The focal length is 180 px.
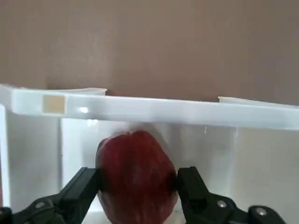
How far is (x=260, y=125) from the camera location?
0.300 ft

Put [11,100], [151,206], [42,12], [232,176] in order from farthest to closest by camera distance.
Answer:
[232,176] → [42,12] → [151,206] → [11,100]

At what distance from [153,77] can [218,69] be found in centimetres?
7.1

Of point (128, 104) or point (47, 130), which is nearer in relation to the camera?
point (128, 104)

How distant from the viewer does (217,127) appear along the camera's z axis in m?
0.20

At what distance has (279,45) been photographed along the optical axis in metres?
0.20

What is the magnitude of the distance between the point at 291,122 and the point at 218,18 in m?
0.14

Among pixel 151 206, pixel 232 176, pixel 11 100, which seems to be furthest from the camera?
pixel 232 176

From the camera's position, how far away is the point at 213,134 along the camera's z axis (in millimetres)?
204

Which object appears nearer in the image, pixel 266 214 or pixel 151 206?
pixel 266 214

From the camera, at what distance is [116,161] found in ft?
0.40

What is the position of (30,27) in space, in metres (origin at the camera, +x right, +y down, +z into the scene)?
(-0.116, -0.083, 0.172)

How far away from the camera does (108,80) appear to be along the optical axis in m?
0.19

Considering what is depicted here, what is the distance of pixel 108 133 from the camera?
0.19 meters

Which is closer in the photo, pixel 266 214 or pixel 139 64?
pixel 266 214

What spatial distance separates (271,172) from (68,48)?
0.23 metres

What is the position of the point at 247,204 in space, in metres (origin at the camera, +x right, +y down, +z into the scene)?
(0.104, 0.098, 0.194)

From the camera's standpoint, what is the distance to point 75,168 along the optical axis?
7.75 inches

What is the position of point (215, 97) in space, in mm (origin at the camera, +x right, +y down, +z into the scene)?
(71, -18, 198)

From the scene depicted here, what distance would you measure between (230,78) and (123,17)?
0.13 metres

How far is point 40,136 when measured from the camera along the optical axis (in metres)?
0.16

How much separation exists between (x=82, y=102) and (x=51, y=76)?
0.409ft

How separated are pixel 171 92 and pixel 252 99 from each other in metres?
0.09
